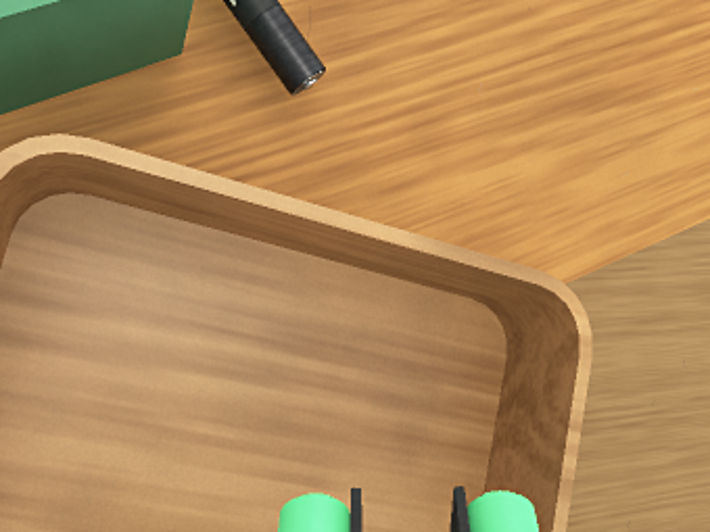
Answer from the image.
**Question:** Determine the distance from the tray at pixel (x=193, y=416) to the battery at pixel (x=262, y=15). A rough figure will do. Write numbers in words.
**Answer:** twelve centimetres

**Question:** Tell me the distance between the camera and the tray at pixel (x=193, y=416). A rough figure will do. Write numbers in words.
**Answer:** twenty-three centimetres

**Question:** What distance is the point at (x=487, y=439) from the camera at? A rough figure will do. Write numbers in words.
**Answer:** twenty-five centimetres

